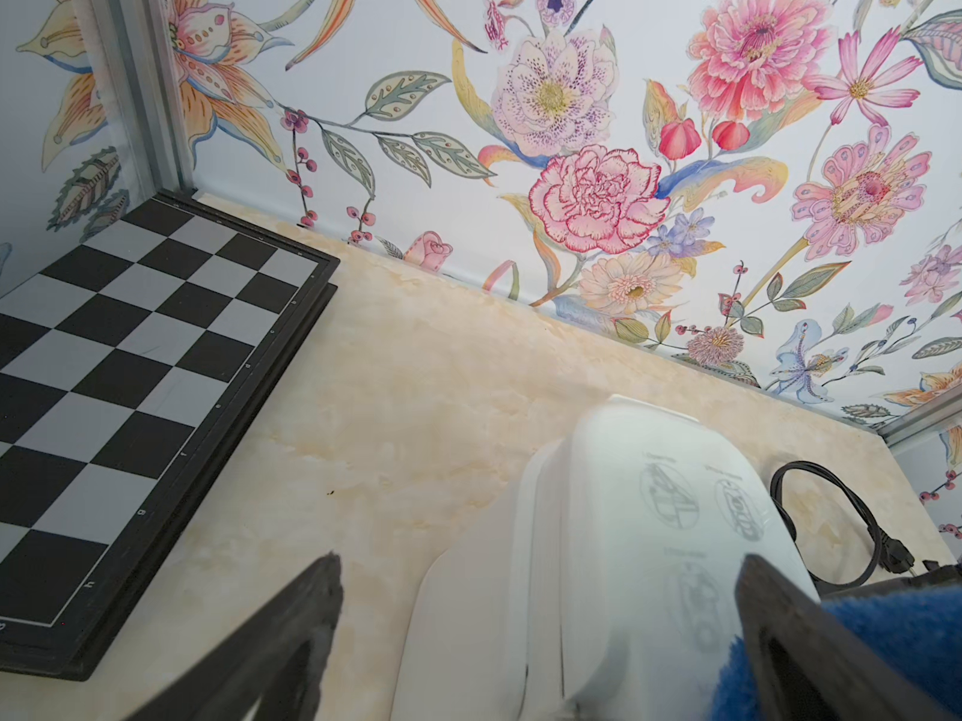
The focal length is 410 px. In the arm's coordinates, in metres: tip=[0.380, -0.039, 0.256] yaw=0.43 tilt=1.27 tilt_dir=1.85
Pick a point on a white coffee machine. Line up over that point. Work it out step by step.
White coffee machine: pixel (625, 498)
Where the gripper would land: (381, 698)
Gap right in the image: about 0.035 m
Gap up in the image: about 0.030 m
Image right, in the arm's axes = (cos(yaw), sin(yaw)) = (cos(0.43), sin(0.43)) = (0.909, 0.417)
Image up, in the arm's axes = (-sin(yaw), cos(yaw)) = (-0.417, 0.909)
Move = gap right * image right + gap up * image up = 0.035 * (0.909, 0.417) + 0.030 * (-0.417, 0.909) = (0.019, 0.042) m
Goal = tip + move = (0.380, -0.039) + (0.019, 0.042) = (0.399, 0.003) m
Length of the move = sqrt(0.019^2 + 0.042^2) = 0.046 m
Already lined up (within 0.02 m)? 0.046 >= 0.02, so no
